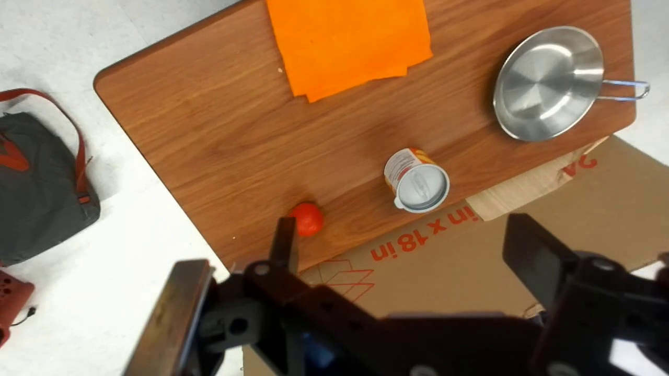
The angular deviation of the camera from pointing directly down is 28°.
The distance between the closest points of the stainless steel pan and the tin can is 0.101 m.
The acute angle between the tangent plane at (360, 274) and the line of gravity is 15°.
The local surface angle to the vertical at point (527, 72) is 89°.
